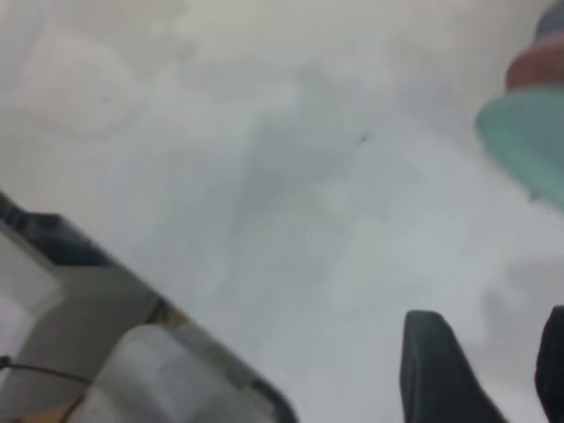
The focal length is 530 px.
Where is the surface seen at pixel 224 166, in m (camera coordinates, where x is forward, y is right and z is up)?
(0.534, -0.053, 0.050)

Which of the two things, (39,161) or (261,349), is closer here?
(261,349)

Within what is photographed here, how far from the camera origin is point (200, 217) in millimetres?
536

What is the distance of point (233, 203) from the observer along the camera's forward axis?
0.53 m

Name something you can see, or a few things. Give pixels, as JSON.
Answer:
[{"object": "green plate", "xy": [529, 142]}]

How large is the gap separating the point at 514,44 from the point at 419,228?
0.569 ft

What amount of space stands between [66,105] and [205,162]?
7.61 inches

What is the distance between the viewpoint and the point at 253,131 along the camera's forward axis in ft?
1.73

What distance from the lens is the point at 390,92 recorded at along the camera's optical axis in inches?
19.09

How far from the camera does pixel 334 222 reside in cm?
48.9

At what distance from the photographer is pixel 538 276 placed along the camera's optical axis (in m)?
0.43

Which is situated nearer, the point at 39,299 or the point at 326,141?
the point at 326,141

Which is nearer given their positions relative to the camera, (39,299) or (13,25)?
(13,25)

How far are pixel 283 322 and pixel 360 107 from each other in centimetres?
21.0

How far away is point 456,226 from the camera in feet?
1.48

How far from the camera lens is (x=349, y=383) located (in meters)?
0.47

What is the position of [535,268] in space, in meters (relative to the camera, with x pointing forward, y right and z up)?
(0.429, 0.204, -0.041)

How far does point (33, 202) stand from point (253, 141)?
0.894 feet
